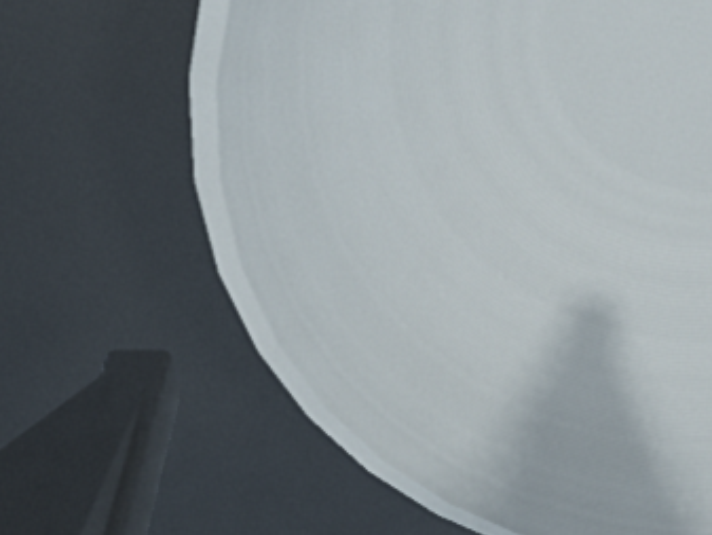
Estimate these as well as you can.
[INFO] farthest of the surface at (292, 168) and the surface at (516, 466): The surface at (516, 466).
[INFO] the bowl at pixel (700, 56)–the surface at (129, 66) distance: 9.1 cm.
[INFO] camera depth of the bowl at pixel (700, 56): 15.8 cm.
[INFO] point-to-point distance the surface at (516, 466)–the surface at (704, 223): 5.3 cm.
[INFO] the surface at (22, 89) camera distance: 17.0 cm.
[INFO] true distance the surface at (313, 123) to the surface at (22, 89): 5.8 cm.
